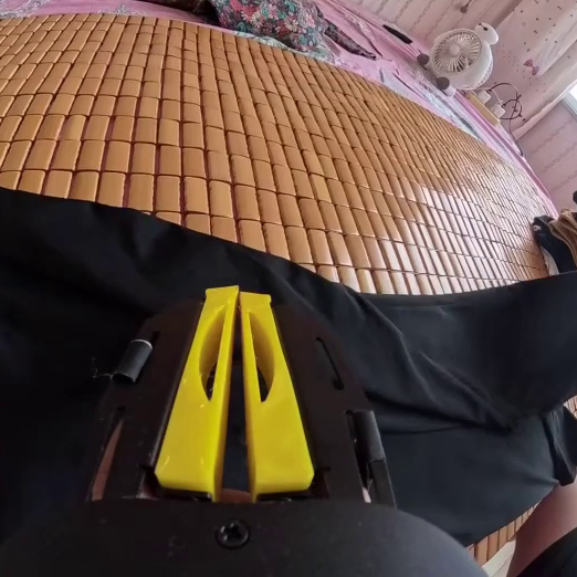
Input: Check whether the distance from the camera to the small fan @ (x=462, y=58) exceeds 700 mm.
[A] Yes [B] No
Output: A
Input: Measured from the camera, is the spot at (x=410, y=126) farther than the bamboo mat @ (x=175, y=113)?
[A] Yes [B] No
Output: A
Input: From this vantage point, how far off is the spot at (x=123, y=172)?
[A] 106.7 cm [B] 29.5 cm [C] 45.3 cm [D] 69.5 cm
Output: B
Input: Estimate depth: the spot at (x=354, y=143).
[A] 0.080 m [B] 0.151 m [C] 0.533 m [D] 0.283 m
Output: C
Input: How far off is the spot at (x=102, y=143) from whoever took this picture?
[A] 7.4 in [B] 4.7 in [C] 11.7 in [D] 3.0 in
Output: C
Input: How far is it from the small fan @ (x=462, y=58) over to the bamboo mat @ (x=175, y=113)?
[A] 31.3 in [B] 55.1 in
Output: B
